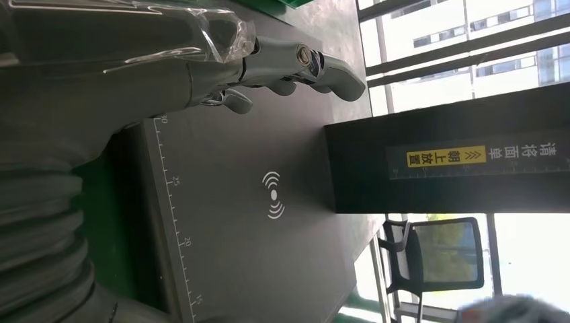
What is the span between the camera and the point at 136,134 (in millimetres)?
194

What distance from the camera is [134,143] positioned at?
19.4 centimetres
